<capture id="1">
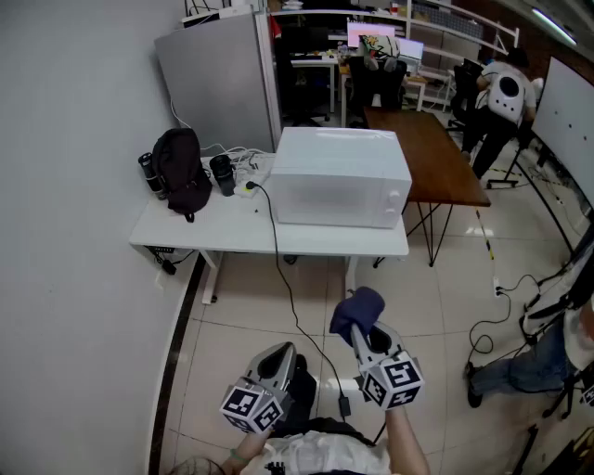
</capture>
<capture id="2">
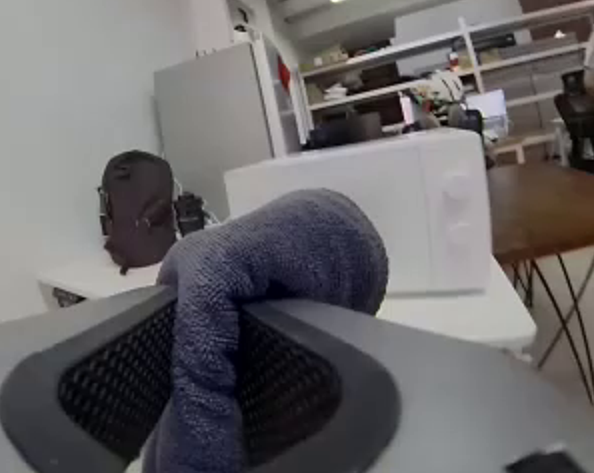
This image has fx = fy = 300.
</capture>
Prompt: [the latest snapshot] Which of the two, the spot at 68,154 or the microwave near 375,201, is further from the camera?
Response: spot at 68,154

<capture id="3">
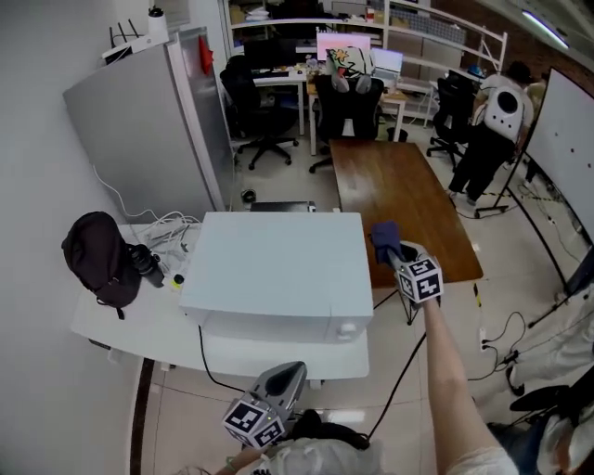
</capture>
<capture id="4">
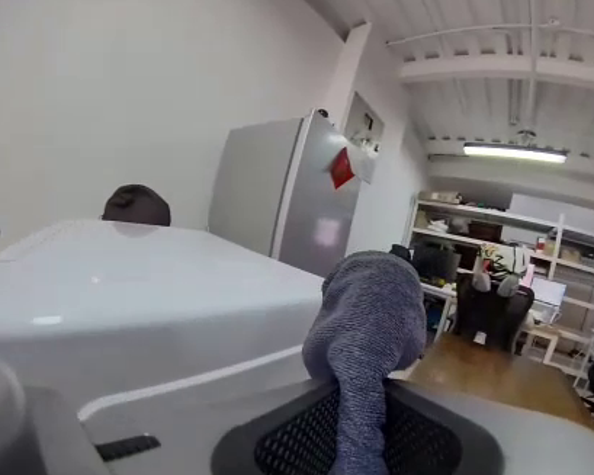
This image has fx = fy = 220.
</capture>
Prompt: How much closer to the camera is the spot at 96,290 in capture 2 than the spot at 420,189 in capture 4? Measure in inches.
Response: 91.2

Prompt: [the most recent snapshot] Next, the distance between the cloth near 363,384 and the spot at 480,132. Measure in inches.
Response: 136.9

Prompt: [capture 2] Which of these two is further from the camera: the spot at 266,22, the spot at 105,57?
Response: spot at 266,22

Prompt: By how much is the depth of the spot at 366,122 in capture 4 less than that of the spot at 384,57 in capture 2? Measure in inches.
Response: 58.3

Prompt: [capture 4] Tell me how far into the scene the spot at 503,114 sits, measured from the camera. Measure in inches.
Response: 63.7

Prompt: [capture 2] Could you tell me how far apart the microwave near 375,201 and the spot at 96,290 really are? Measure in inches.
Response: 27.5

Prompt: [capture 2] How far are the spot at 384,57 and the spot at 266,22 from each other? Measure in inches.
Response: 61.7

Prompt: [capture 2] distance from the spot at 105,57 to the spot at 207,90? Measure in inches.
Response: 19.2

